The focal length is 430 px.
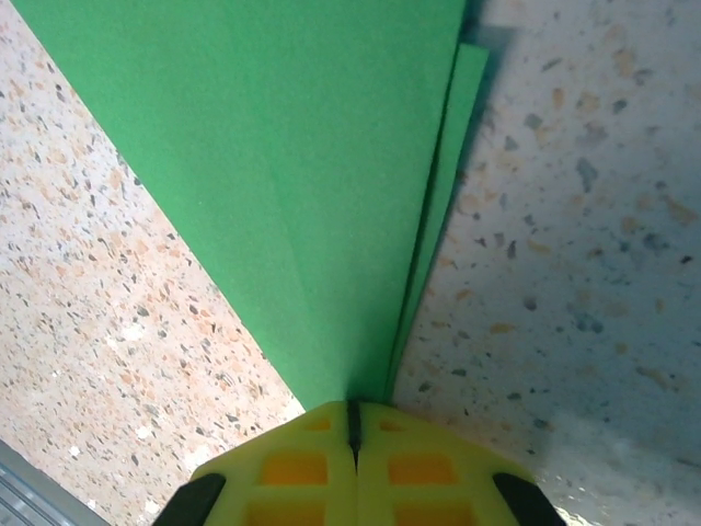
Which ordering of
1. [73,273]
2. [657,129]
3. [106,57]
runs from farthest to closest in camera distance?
[73,273], [106,57], [657,129]

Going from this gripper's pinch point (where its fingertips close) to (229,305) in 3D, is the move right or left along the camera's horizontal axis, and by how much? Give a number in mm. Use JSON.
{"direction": "left", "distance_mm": 30}

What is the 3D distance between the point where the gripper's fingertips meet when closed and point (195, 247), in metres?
0.053

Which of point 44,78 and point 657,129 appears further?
point 44,78

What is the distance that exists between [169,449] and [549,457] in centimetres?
11.8

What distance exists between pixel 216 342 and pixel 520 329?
72 millimetres

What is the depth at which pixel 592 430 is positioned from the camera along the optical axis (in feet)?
0.232

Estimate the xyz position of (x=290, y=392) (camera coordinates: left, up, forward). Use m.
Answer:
(0.015, -0.030, 0.102)

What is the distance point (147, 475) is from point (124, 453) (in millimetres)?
12

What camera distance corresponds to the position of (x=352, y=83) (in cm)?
6.5

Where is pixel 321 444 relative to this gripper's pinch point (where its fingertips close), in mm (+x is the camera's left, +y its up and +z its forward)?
(7, 5, -20)

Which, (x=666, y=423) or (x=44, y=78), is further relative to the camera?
(x=44, y=78)

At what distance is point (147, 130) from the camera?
8.8 cm

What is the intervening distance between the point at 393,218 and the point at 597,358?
0.126 ft

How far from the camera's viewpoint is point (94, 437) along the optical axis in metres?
0.164

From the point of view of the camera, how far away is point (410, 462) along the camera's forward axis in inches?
2.77

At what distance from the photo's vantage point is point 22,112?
10.7cm

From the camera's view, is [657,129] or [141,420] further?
[141,420]

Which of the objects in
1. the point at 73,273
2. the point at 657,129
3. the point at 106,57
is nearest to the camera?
the point at 657,129

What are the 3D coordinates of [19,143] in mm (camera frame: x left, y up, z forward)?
(88, 33, 112)

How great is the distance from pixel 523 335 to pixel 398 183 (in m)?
0.032

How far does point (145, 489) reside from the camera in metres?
0.161

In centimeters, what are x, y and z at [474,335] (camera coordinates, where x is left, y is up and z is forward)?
(-2.1, -1.2, 7.4)

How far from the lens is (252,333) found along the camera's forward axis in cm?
9.8

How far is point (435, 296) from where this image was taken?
2.93 inches

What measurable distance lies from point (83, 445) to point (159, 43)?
16.4 cm

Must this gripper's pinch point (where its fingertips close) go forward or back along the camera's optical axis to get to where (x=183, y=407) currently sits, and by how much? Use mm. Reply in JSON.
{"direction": "forward", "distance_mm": 33}
